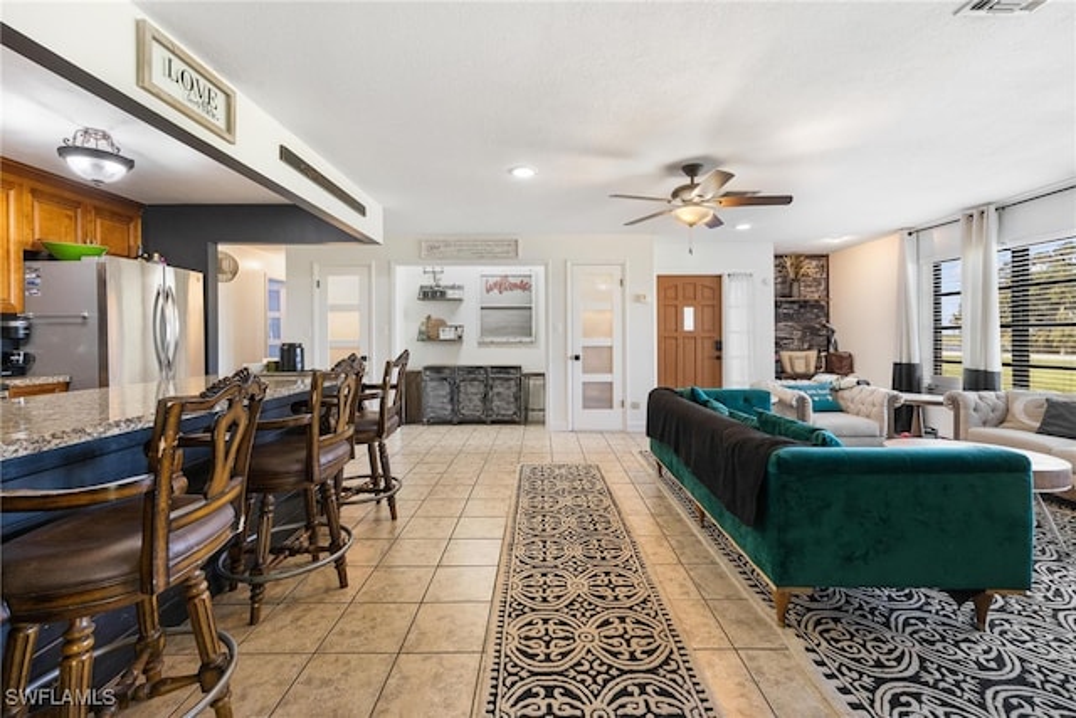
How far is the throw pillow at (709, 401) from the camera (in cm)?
338.0
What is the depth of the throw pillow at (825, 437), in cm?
204.8
